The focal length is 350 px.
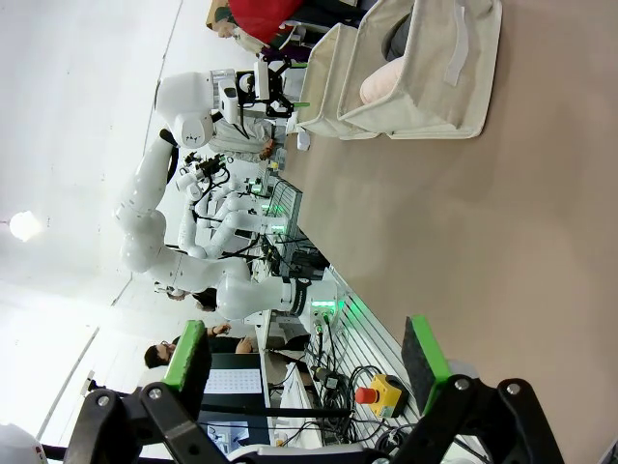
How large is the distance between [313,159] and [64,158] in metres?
4.75

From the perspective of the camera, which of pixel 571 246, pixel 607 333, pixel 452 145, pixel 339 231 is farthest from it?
pixel 339 231

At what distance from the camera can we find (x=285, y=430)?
119.9 centimetres

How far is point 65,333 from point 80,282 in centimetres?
130.4

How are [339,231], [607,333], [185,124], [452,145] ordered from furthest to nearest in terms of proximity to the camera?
[339,231], [185,124], [452,145], [607,333]

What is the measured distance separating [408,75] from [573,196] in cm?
22.1

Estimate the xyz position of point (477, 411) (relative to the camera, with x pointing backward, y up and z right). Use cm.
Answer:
(-9.2, -5.4, 5.2)

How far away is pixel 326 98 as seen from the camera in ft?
2.13

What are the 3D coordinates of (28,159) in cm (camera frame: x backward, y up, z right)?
(-395.8, 117.3, -418.5)

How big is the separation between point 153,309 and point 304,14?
162.61 inches

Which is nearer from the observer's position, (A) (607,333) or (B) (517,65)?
(A) (607,333)

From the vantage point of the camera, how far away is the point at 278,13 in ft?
7.74

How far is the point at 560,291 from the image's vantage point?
0.27m

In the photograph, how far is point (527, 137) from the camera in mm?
325

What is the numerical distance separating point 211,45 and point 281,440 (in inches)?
189.69

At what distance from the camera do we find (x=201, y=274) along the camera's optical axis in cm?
103.2

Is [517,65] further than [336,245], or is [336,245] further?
[336,245]

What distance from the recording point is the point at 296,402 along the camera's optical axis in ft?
4.11

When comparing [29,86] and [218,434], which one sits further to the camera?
[29,86]

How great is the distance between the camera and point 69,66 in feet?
12.22

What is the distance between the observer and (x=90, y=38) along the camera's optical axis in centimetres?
367.9

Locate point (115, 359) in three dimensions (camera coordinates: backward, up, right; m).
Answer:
(-3.426, -1.365, -2.207)

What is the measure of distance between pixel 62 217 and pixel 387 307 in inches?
216.51
